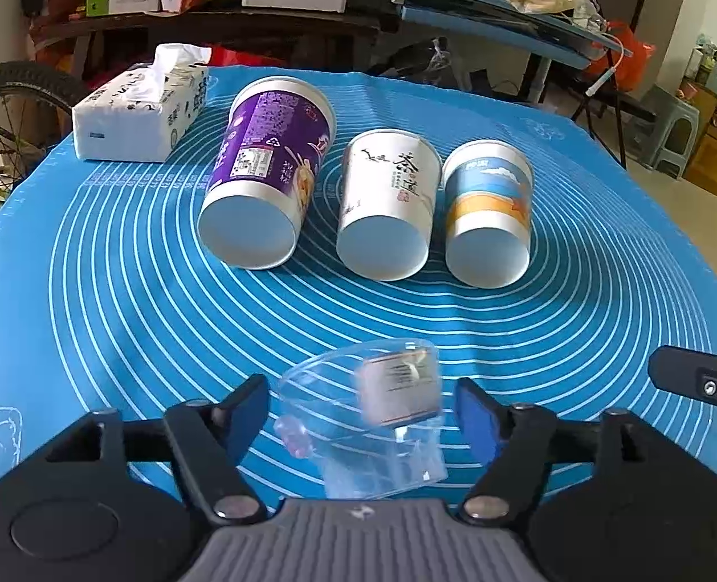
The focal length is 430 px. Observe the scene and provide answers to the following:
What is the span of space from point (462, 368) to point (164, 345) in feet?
0.47

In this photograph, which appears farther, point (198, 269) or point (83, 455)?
point (198, 269)

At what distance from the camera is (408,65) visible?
3.056 ft

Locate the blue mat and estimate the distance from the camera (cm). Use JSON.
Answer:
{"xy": [78, 309], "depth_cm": 18.7}

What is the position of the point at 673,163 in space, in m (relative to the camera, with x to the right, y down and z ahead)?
(1.777, -0.711, 1.832)

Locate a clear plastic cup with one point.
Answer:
[369,412]

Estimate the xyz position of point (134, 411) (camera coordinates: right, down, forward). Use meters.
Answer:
(-0.095, 0.051, 0.157)

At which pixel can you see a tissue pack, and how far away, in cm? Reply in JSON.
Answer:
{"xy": [141, 107], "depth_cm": 26.3}

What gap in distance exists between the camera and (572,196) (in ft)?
1.21

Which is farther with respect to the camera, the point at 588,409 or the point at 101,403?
the point at 588,409

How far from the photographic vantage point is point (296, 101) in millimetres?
244

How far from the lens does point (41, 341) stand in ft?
0.55

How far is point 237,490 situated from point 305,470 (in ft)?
0.32

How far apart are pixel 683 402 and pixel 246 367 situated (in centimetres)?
25.5

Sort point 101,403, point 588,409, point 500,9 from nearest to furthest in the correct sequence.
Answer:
point 101,403 → point 588,409 → point 500,9

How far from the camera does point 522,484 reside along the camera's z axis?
0.07 m

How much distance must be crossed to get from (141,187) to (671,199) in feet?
7.25

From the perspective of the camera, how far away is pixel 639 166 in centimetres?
183.7

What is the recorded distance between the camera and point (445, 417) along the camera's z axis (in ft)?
0.58

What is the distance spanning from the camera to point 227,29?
0.90 m
